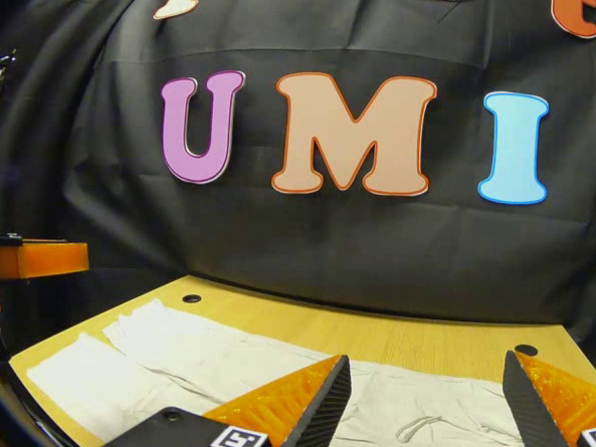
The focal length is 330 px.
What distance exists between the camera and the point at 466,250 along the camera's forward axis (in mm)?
607

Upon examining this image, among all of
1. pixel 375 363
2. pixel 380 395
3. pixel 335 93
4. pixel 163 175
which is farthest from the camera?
pixel 163 175

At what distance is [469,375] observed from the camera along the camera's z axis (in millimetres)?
449

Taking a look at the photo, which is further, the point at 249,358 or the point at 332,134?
the point at 332,134

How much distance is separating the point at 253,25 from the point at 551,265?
97.0 centimetres

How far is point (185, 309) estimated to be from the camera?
733 millimetres

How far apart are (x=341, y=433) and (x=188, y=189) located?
709mm

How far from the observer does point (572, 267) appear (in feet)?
1.692

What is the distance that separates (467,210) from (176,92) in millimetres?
807

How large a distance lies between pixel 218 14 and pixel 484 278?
102.6 centimetres

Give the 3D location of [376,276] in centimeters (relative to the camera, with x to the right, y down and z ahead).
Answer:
(17.3, 13.7, 70.1)

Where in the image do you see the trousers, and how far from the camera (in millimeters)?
(385,446), 328 millimeters

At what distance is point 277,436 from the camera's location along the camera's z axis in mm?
84

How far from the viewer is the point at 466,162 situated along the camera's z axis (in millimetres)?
570

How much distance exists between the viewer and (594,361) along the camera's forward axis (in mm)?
528

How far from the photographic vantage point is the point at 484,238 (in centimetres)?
58.7

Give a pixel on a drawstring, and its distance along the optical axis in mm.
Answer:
[425,427], 350 mm

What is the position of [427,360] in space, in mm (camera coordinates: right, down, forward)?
(221, 296, 518)

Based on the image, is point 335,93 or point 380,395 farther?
point 335,93
